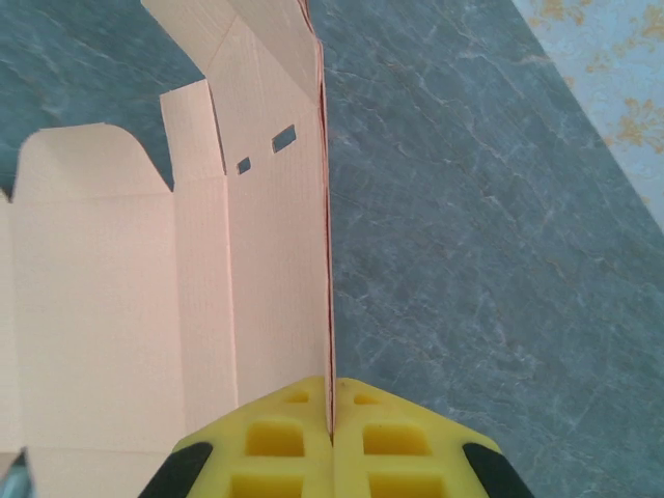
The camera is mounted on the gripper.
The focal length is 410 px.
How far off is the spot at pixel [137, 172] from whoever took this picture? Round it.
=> 0.21 m
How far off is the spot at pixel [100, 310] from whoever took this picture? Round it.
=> 0.22 m
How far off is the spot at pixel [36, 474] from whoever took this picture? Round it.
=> 0.22 m
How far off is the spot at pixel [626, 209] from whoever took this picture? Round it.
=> 0.40 m
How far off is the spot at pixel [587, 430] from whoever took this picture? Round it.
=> 0.35 m
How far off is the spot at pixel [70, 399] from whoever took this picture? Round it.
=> 0.22 m
